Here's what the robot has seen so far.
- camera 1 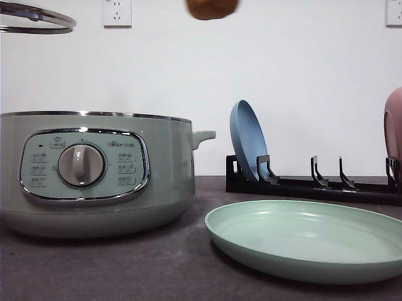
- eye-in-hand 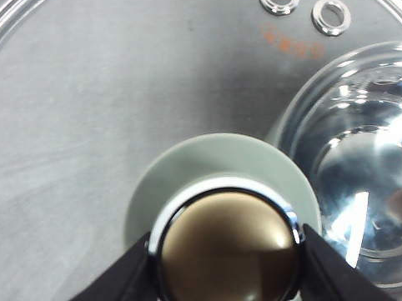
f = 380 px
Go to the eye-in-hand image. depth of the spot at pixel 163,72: 0.48 m.
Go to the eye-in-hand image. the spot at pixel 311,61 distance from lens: 0.47 m.
